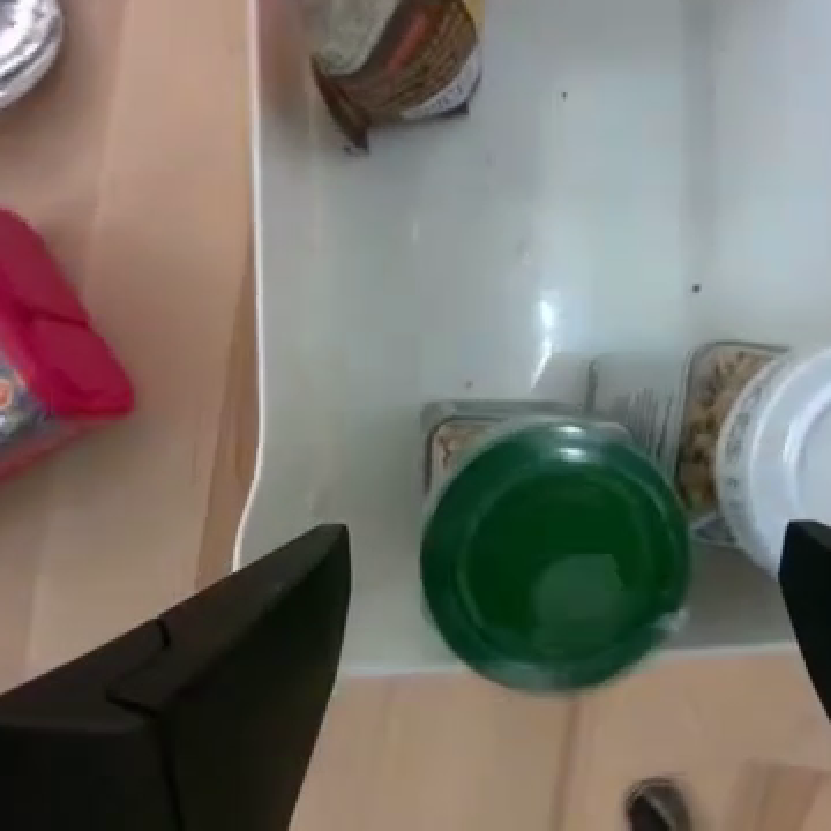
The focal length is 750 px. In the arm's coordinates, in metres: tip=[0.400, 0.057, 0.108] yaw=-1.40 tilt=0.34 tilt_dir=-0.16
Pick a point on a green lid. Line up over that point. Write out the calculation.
Green lid: pixel (557, 529)
Spot straight below the gripper: (560, 543)
Error right in the image ≈ 0.000 m
Error up in the image ≈ 0.003 m
Image right, in the arm's axes = (cos(yaw), sin(yaw)) = (cos(-1.40), sin(-1.40)) = (0.170, -0.985)
Image up, in the arm's axes = (-sin(yaw), cos(yaw)) = (0.985, 0.170)
Move = error right × image right + error up × image up = 0.000 × (0.170, -0.985) + 0.003 × (0.985, 0.170) = (0.003, 0.001) m
Goal = tip + move = (0.400, 0.057) + (0.003, 0.001) = (0.403, 0.058) m
Length of the move = √(0.003² + 0.001²) = 0.003 m
Lined up already (within 0.02 m)? 0.003 < 0.02, so yes
